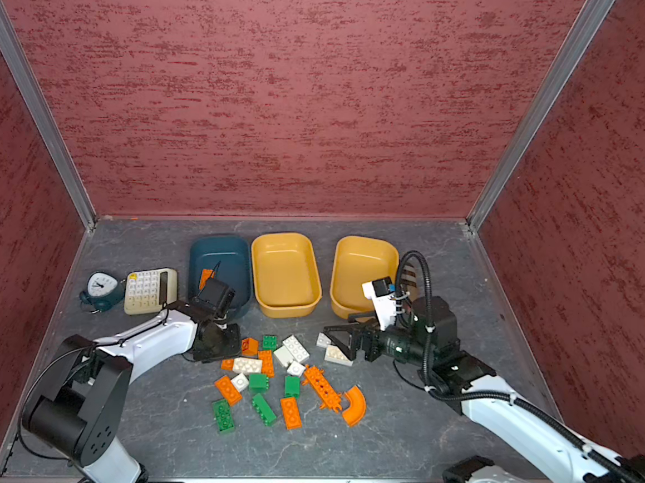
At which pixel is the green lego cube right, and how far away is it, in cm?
(291, 385), 87.4 cm
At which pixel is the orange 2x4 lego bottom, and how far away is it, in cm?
(291, 418), 85.2 cm
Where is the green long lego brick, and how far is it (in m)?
(264, 409), 0.850 m
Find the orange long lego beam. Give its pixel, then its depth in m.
(315, 378), 0.904 m
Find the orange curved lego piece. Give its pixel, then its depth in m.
(355, 413), 0.861 m
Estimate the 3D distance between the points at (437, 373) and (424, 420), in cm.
29.9
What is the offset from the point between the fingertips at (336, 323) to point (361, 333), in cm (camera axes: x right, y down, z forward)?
2.7, 0.3, -9.2
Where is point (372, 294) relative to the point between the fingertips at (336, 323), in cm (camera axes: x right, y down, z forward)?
5.3, -6.5, -7.1
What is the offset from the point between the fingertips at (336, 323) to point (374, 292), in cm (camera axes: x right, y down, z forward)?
5.6, -6.9, -7.4
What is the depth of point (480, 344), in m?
0.985
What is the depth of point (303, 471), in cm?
79.3
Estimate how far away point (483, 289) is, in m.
1.095
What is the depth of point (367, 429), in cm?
85.1
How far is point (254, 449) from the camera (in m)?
0.820
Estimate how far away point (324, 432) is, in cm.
84.4
